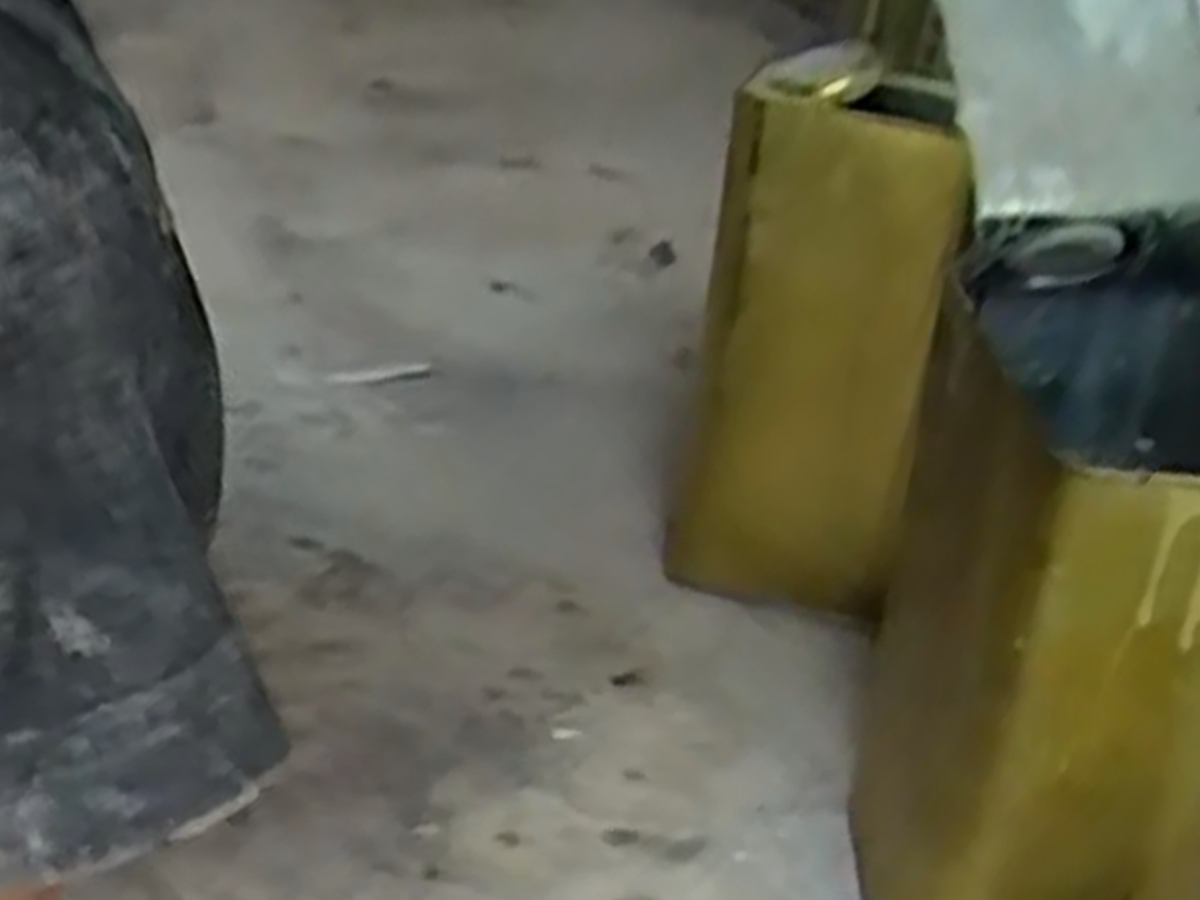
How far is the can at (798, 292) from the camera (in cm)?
83.8
